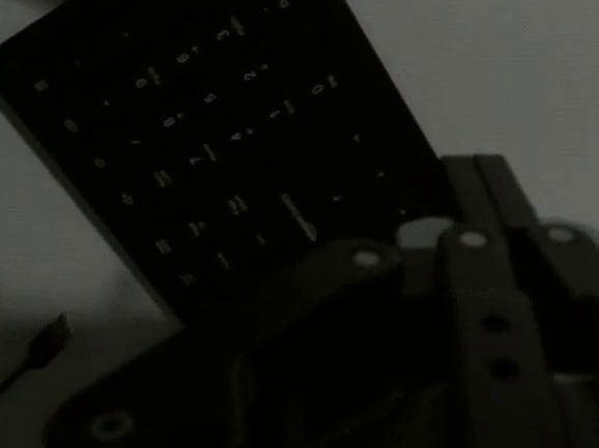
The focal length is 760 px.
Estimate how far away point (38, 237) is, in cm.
36.0
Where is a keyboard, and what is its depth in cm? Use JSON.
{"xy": [220, 103], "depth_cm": 30.4}
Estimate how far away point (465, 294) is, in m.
0.104
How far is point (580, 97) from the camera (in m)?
0.319
